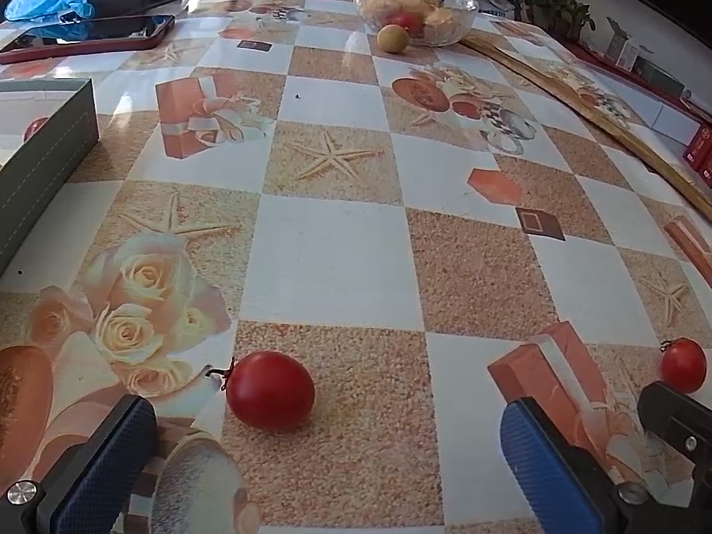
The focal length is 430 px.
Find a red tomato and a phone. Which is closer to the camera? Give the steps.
Red tomato: pixel (269, 390), depth ~ 10.7 cm
Phone: pixel (117, 34), depth ~ 28.8 cm
Compare the depths: 10.7 < 28.8
Closer: red tomato
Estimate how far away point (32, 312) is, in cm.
12.7
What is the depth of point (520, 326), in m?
0.155
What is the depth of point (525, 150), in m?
0.249
